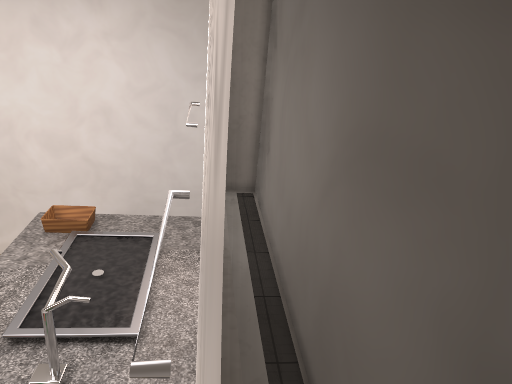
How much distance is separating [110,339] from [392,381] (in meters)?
1.974

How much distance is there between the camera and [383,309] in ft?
1.575

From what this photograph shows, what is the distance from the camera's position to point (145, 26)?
11.959 feet

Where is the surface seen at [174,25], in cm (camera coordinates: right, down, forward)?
(-74.9, -153.0, 366.8)

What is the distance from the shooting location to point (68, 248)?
9.154 ft

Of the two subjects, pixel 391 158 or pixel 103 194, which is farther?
pixel 103 194

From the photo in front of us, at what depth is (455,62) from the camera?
1.177 ft

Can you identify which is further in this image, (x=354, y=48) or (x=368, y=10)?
(x=354, y=48)

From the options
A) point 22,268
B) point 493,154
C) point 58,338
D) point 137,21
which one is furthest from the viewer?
point 137,21

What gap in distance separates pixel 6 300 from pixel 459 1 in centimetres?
267.1

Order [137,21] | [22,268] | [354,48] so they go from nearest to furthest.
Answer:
[354,48] < [22,268] < [137,21]

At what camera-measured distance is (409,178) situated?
43.1cm

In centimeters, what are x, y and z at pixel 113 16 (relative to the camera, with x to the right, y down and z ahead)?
(-128.0, -157.6, 358.6)

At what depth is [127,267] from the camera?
2666mm

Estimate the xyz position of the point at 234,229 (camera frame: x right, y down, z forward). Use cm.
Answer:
(-7.3, 12.7, 135.5)

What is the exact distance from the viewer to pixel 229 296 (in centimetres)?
101.5

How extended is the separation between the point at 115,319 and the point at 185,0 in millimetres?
2808

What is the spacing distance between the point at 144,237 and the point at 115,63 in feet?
5.773

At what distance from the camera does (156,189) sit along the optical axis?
4257 mm

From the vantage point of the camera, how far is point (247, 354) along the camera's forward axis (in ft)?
2.752

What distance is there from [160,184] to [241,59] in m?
2.950

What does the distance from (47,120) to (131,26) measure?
1.225 metres

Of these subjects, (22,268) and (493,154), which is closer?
(493,154)
